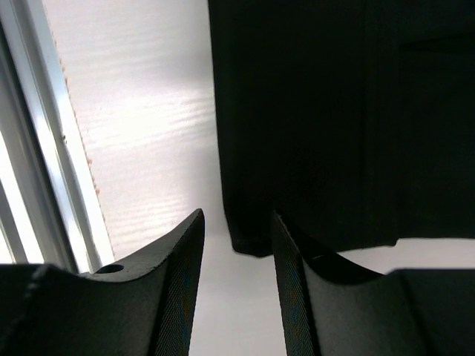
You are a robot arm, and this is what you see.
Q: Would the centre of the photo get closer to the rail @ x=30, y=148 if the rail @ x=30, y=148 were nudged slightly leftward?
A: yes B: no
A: B
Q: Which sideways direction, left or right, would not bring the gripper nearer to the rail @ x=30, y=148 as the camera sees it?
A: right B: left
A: A
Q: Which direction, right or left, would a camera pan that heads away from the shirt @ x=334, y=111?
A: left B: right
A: A
